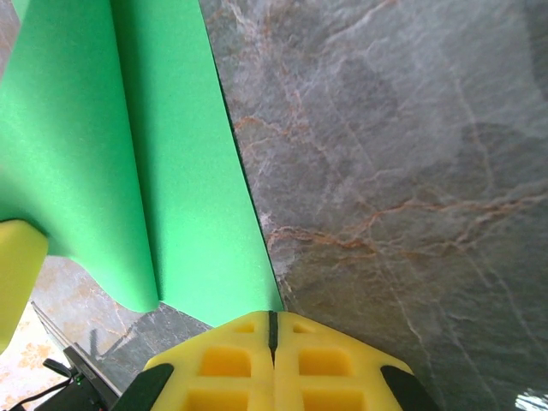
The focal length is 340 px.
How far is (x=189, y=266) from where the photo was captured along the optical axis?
0.379 feet

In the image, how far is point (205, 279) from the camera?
11.2 cm

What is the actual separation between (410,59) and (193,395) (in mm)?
64

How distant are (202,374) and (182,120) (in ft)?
0.191

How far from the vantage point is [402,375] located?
0.060 metres

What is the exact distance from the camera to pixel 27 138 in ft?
0.281

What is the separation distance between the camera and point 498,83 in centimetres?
4.1

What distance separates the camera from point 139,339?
0.206 meters

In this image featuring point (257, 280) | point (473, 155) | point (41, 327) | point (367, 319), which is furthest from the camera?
point (41, 327)

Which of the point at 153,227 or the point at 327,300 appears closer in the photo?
the point at 327,300

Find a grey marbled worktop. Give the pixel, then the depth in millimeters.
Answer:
(411, 171), 52 millimeters

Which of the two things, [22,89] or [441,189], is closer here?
[441,189]

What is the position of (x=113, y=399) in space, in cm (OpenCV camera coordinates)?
(-19.3, 23.1, 39.0)

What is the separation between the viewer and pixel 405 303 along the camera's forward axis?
6.3cm

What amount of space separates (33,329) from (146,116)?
765mm

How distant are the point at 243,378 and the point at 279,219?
3.3 centimetres

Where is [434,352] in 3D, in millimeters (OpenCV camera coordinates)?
(30, 28, 63)

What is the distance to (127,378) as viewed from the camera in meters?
0.292
